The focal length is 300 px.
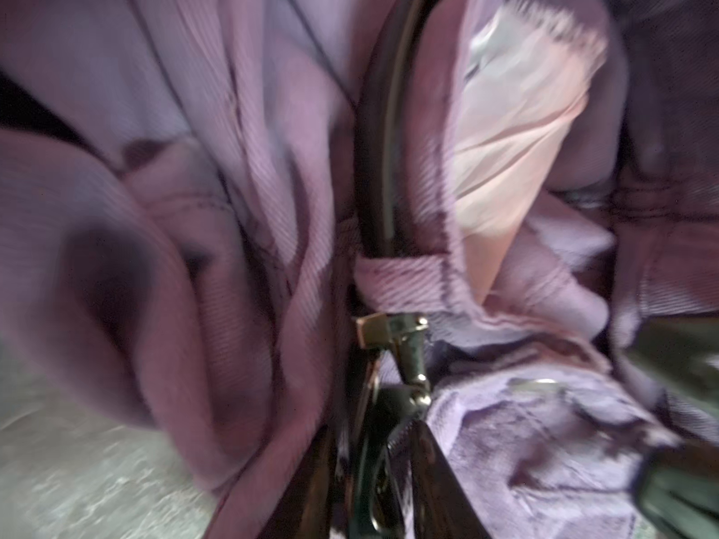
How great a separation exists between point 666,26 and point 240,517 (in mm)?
231

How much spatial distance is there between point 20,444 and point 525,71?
0.622 feet

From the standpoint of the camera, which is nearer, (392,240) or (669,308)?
(392,240)

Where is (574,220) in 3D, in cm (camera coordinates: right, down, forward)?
(10.8, -2.3, 14.6)

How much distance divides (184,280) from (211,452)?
0.141 feet

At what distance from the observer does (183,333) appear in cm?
7.8

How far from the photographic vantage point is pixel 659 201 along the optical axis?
0.138 metres

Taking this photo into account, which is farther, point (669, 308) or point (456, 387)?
point (669, 308)

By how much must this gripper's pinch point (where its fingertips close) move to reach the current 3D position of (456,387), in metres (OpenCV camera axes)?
(0.029, -0.012, 0.006)

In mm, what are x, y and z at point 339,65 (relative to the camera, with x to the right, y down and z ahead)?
(-6, -54, 85)

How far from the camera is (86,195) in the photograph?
68 mm

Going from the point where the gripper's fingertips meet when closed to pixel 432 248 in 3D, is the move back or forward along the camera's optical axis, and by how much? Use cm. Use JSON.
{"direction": "back", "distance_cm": 2.0}

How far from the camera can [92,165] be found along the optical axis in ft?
0.225

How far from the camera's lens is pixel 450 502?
63 mm

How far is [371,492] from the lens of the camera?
0.081 metres

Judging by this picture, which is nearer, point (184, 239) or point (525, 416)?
point (184, 239)

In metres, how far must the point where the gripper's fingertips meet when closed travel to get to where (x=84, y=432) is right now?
0.095

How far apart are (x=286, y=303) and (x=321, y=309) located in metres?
0.013

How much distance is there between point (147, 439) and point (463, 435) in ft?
0.379

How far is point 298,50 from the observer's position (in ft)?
0.261

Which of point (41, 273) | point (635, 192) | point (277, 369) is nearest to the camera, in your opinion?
point (41, 273)

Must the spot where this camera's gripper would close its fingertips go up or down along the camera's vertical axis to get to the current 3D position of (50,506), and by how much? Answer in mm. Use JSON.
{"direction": "down", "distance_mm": 21}

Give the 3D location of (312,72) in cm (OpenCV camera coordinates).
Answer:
(-1.2, -4.8, 8.0)

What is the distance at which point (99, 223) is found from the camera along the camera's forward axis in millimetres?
71

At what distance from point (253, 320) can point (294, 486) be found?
0.138 ft

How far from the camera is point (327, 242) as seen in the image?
0.083m

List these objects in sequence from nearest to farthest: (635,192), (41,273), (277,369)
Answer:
(41,273) → (277,369) → (635,192)
